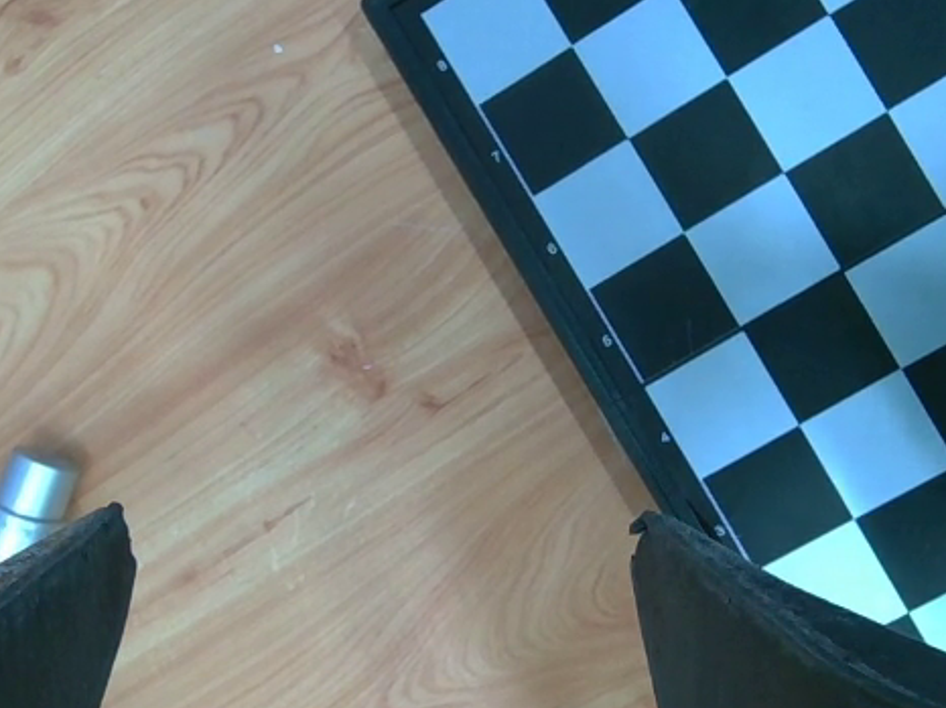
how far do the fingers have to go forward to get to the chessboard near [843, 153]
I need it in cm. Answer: approx. 16.0 cm
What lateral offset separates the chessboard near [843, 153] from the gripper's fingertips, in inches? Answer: right 5.7 in
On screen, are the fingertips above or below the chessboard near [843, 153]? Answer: below
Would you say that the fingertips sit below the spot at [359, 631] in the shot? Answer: no
